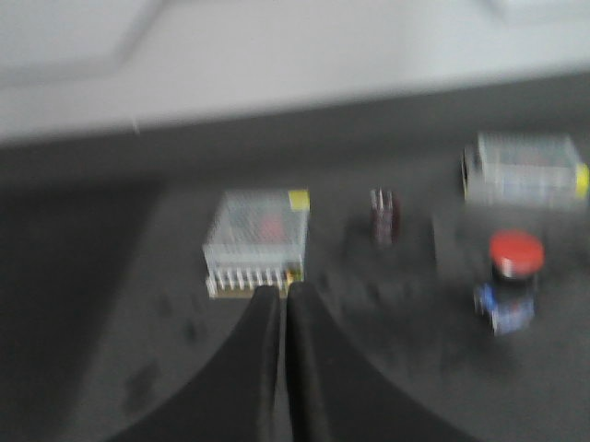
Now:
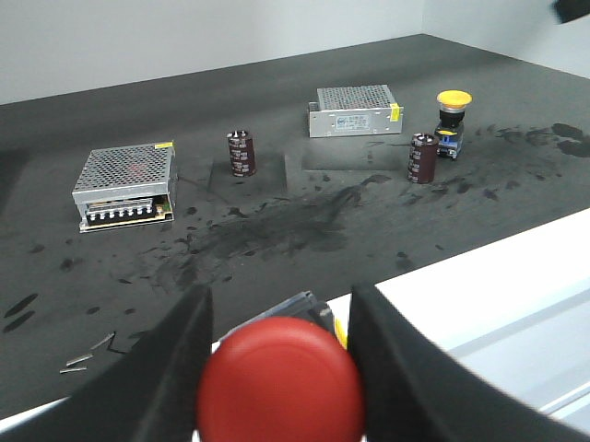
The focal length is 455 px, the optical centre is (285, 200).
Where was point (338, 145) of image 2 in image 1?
[502, 215]
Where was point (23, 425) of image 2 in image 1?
on the gripper
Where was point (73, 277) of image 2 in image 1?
[196, 352]
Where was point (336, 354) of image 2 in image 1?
moved
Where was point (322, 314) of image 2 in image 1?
out of view
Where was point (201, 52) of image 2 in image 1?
[343, 76]
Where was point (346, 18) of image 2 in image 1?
[512, 44]
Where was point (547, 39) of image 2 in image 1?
out of view
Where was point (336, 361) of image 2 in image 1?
moved
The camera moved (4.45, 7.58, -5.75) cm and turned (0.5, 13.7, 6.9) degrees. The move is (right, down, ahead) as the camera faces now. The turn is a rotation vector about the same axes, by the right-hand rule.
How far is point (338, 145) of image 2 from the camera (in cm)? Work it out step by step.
Match in image 1: (502, 215)
Lens distortion: small
Without the rotation = (502, 215) rotated by (-0.5, -13.7, -6.9) degrees = (381, 200)
Disparity in y = 200 - 145 = 55 px
Pixels from centre = 200 - 200 = 0 px
Depth = (focal length * move down - pixels from centre * move ahead) / disparity = (455 * 7.58 - 0 * (-5.75)) / 55 = (3448.9 - 0) / 55 = 3448.9 / 55 = 62.7 cm
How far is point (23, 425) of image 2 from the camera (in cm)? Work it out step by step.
Match in image 1: it moves with the camera, so can't triangulate
Depth ~ 6.2 cm
